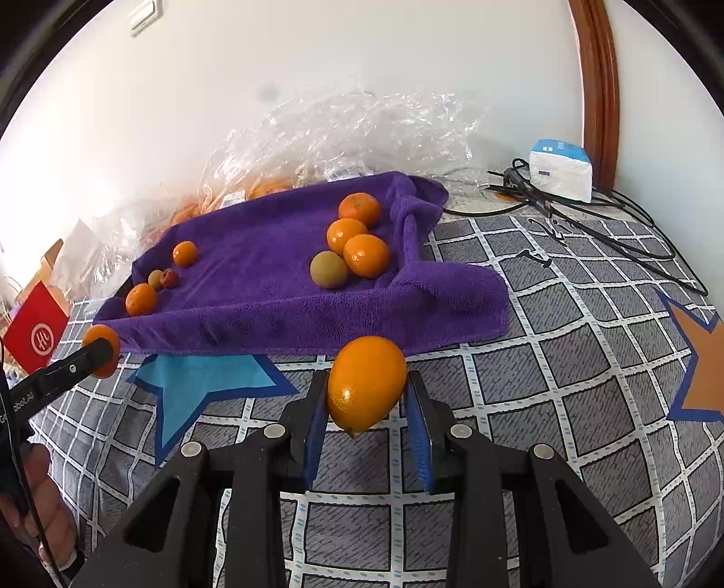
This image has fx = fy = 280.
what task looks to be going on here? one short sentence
Fruit is being moved to or from a purple cloth-lined area using grippers.
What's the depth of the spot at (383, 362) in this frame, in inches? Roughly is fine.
Approximately 4 in.
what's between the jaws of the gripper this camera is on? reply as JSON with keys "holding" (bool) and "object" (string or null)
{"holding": true, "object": "orange fruit"}
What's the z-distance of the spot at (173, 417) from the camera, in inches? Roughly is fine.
Approximately 6 in.
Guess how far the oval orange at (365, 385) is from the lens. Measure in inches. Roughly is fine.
Approximately 4 in.
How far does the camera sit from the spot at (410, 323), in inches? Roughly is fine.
Approximately 6 in.
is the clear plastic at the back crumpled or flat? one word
crumpled
